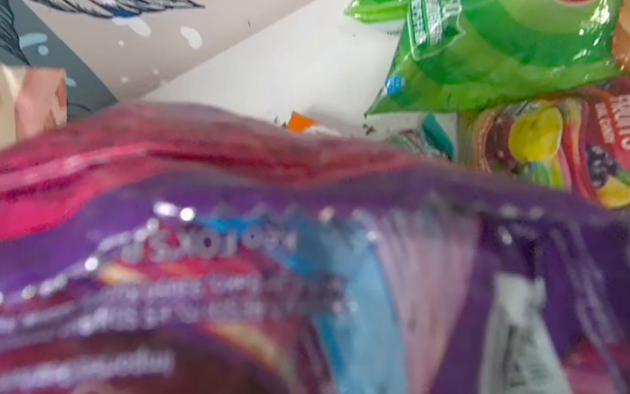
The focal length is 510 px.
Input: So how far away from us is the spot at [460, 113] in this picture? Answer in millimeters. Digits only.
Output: 366
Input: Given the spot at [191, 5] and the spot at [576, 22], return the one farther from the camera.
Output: spot at [191, 5]
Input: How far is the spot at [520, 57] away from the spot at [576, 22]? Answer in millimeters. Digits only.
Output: 38
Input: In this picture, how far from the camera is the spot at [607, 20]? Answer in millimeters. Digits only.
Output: 310
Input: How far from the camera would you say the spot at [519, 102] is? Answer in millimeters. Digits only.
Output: 335
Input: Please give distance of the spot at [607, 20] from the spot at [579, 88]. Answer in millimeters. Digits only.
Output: 43
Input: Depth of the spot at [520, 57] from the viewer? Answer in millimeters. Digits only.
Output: 323
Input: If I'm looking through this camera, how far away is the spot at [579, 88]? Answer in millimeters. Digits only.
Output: 316
